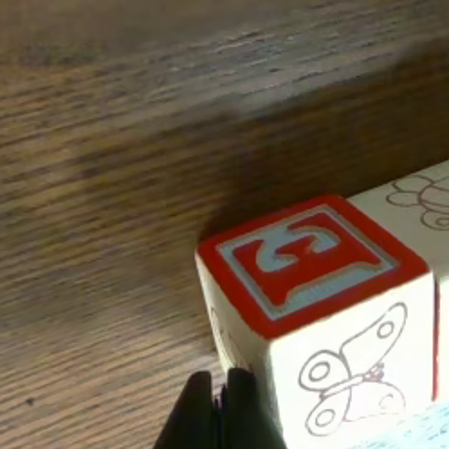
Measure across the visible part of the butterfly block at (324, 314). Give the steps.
Actual size ≈ 4.2 cm
Endpoints: (283, 209), (372, 437)
Size in pixels = √((372 - 283)² + (437 - 209)²) = 245 px
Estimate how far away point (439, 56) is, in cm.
11.2
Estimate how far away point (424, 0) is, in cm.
10.6
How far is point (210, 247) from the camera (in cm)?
10.4
